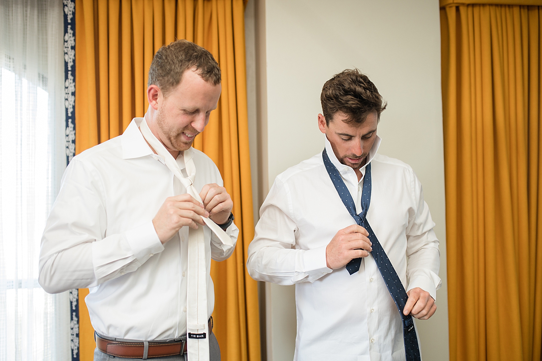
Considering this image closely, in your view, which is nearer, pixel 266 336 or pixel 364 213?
pixel 364 213

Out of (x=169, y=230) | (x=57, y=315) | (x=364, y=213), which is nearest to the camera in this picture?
(x=169, y=230)

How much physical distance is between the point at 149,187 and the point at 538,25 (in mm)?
3068

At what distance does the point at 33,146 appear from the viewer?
7.50 feet

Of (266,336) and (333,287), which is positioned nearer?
(333,287)

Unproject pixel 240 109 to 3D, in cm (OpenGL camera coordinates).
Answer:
(-21, 48, -237)

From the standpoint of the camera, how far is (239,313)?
2281 millimetres

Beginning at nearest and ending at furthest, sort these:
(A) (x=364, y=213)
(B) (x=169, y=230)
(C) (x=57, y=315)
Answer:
(B) (x=169, y=230)
(A) (x=364, y=213)
(C) (x=57, y=315)

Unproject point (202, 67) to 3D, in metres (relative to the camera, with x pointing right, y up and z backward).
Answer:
(-0.24, 0.39, -1.22)

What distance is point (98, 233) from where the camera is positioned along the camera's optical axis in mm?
1195

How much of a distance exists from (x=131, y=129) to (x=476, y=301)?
2.49 m

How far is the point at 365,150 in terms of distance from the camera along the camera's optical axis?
1.64 meters

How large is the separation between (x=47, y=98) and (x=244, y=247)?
1641 millimetres

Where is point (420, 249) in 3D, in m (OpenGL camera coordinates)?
(0.75, -0.35, -1.76)

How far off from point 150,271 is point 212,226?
264 mm

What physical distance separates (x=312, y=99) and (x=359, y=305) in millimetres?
1277

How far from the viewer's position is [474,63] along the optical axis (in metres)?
2.54

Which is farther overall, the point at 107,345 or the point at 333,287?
the point at 333,287

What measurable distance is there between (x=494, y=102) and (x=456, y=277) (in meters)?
1.30

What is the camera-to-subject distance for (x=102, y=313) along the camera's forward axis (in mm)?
1179

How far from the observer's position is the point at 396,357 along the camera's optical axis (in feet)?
4.99

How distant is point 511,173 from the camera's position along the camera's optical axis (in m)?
2.55

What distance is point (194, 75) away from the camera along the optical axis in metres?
1.21
